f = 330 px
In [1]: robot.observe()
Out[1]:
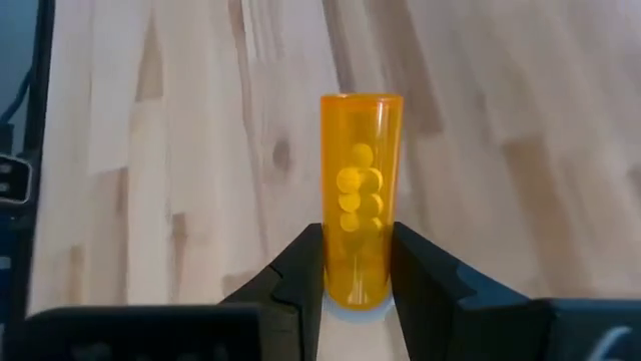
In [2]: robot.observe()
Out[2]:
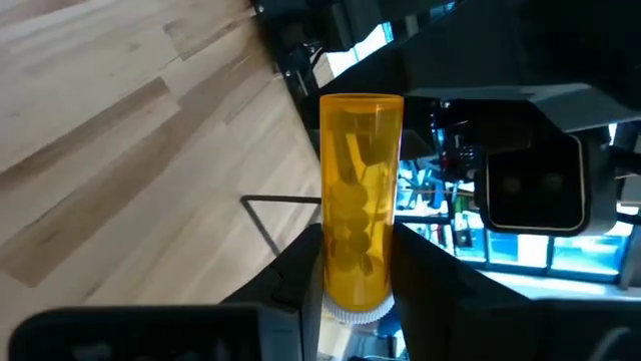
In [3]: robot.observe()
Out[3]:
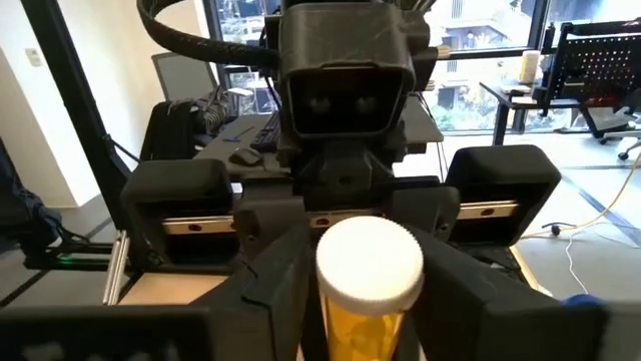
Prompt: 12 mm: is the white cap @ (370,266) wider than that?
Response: yes

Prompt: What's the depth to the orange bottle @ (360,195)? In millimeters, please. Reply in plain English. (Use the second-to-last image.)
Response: Along the camera's viewing axis, the orange bottle @ (360,195) is 91 mm out.

